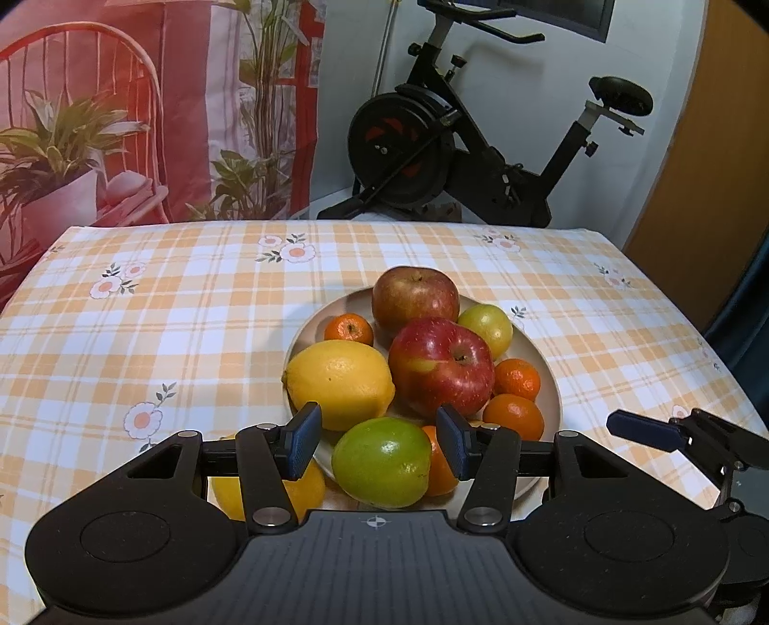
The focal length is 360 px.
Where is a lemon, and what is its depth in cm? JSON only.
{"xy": [338, 382], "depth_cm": 19.6}
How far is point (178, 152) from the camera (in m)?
0.542
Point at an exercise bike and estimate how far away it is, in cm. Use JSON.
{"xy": [456, 144], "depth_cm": 117.5}
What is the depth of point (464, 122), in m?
1.068
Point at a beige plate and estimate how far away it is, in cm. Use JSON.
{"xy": [549, 384], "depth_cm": 24.9}
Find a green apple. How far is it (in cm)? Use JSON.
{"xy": [382, 461], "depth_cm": 15.1}
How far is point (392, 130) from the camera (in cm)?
120.6
